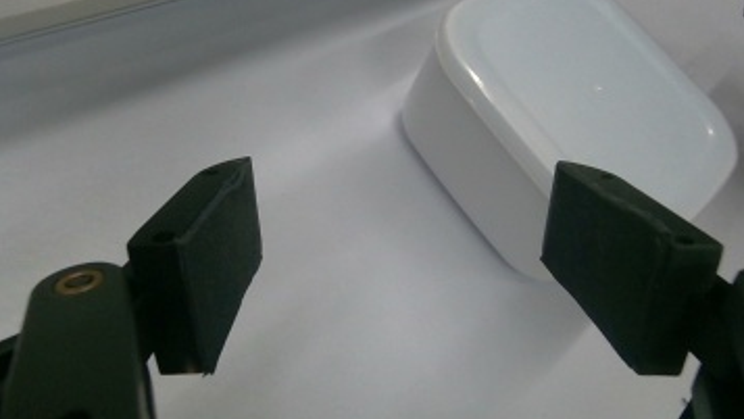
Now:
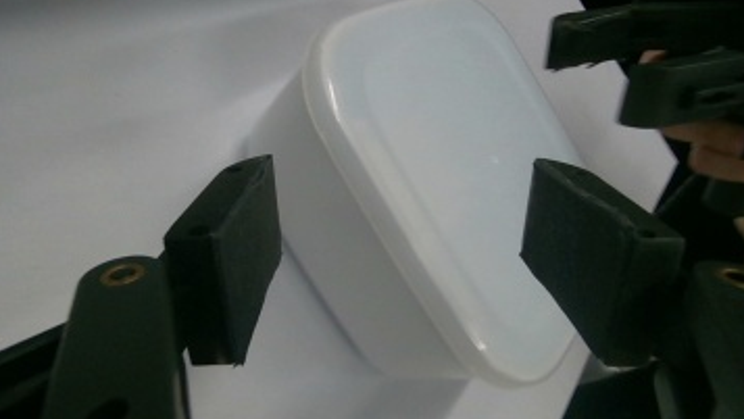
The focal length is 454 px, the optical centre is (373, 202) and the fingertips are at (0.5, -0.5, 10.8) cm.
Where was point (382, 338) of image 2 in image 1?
[515, 243]
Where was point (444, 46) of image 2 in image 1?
[547, 9]
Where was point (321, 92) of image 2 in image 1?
[452, 52]
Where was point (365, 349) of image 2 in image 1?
[503, 251]
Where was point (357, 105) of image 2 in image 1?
[478, 58]
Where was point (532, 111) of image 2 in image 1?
[638, 49]
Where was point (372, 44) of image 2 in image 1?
[485, 16]
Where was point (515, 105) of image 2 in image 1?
[619, 46]
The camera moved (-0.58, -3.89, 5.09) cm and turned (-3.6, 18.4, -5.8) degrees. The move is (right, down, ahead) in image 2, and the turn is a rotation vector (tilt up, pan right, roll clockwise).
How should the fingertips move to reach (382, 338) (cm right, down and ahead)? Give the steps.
In image 1: (515, 243)
Lens distortion: small
Corrected for the turn = (515, 243) rotated by (3.6, -18.4, 5.8) degrees = (362, 219)
Disparity in y = 219 - 338 = -119 px
Pixels from centre = 219 - 202 = 17 px
Depth = (focal length * move down - pixels from centre * move ahead) / disparity = (454 * (-3.89) - 17 * 5.09) / (-119) = (-1766.06 - 86.53) / (-119) = -1852.59 / (-119) = 15.6 cm
Right of the camera = (x - centre x) * depth / focal length = (382 - 373) * 15.6 / 454 = 0.3 cm
Down from the camera = (y - centre y) * depth / focal length = (338 - 202) * 15.6 / 454 = 4.7 cm
From the fingertips = (right, down, depth) - fingertips = (0.3, 4.7, 15.6) - (0.5, -0.5, 10.8) = (-0.2, 5.2, 4.8) cm
Between the fingers? no
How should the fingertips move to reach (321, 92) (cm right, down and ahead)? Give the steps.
In image 1: (452, 52)
Lens distortion: small
Corrected for the turn = (452, 52) rotated by (3.6, -18.4, 5.8) degrees = (322, 23)
Disparity in y = 23 - 92 = -69 px
Pixels from centre = 23 - 202 = -179 px
Depth = (focal length * move down - pixels from centre * move ahead) / disparity = (454 * (-3.89) - (-179) * 5.09) / (-69) = (-1766.06 - (-911.11)) / (-69) = -854.95 / (-69) = 12.4 cm
Right of the camera = (x - centre x) * depth / focal length = (321 - 373) * 12.4 / 454 = -1.4 cm
Down from the camera = (y - centre y) * depth / focal length = (92 - 202) * 12.4 / 454 = -3.0 cm
From the fingertips = (right, down, depth) - fingertips = (-1.4, -3.0, 12.4) - (0.5, -0.5, 10.8) = (-1.9, -2.5, 1.6) cm
Between the fingers? no
